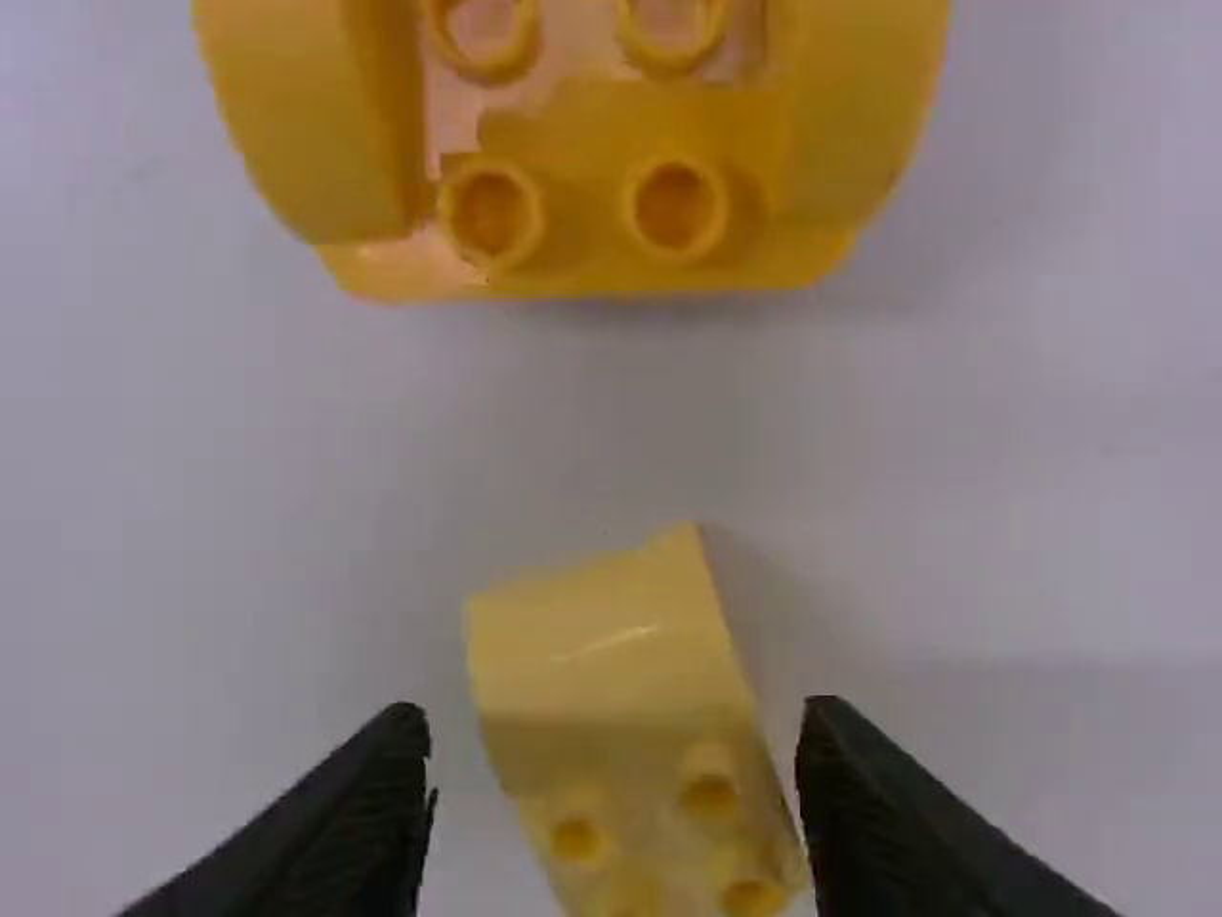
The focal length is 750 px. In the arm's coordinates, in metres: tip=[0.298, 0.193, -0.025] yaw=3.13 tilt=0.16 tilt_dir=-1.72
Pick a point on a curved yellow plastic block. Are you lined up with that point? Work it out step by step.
Curved yellow plastic block: at (613, 696)
Going straight down, the gripper lands at: (618, 742)
Gap right in the image ≈ -0.001 m
Gap up in the image ≈ 0.013 m
Image right, in the arm's axes = (cos(yaw), sin(yaw)) = (cos(3.13), sin(3.13)) = (-1.000, 0.012)
Image up, in the arm's axes = (-sin(yaw), cos(yaw)) = (-0.012, -1.000)
Move = gap right × image right + gap up × image up = -0.001 × (-1.000, 0.012) + 0.013 × (-0.012, -1.000) = (0.001, -0.013) m
Goal = tip + move = (0.298, 0.193) + (0.001, -0.013) = (0.299, 0.180) m
Distance to move = √(0.001² + (-0.013)²) = 0.013 m
Lined up (within 0.02 m)? 0.013 < 0.02, so yes
